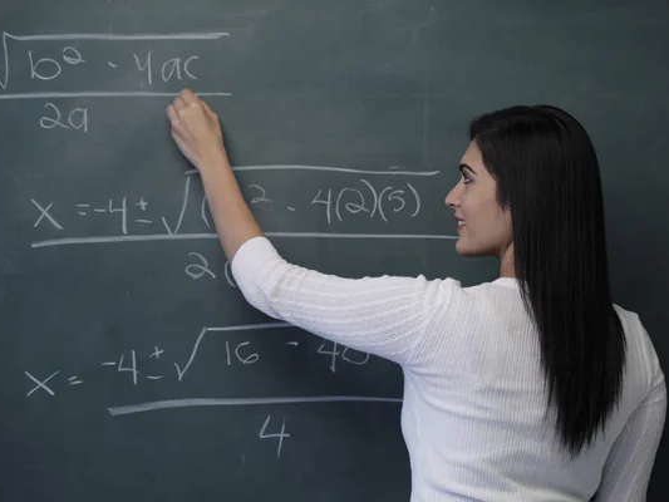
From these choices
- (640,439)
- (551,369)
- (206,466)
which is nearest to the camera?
(551,369)

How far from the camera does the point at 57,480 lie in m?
1.36

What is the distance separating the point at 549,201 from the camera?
1.02 metres

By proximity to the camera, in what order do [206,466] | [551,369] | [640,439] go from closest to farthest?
[551,369] < [640,439] < [206,466]

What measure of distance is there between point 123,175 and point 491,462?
0.90 m

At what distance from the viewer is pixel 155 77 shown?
1351mm

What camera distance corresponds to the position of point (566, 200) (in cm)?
102

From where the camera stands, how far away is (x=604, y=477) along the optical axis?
1248mm

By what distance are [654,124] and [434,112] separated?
52 centimetres

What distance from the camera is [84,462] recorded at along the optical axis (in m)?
1.37

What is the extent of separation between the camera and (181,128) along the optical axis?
133 centimetres

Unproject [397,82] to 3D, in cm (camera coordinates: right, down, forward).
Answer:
(14, -37, 144)

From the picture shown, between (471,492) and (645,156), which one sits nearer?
(471,492)

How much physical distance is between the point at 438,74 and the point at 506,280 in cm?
59

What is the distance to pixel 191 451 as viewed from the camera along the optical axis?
140cm

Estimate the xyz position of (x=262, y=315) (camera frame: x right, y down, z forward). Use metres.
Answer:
(-0.16, 0.14, 1.41)

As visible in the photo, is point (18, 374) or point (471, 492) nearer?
point (471, 492)

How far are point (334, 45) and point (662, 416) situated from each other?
0.97 metres

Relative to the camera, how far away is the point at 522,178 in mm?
1031

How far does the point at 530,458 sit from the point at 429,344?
0.25 metres

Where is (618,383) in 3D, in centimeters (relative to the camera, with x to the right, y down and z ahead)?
(47, 22, 109)

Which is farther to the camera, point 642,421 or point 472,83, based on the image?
point 472,83

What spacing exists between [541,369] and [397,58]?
758 mm
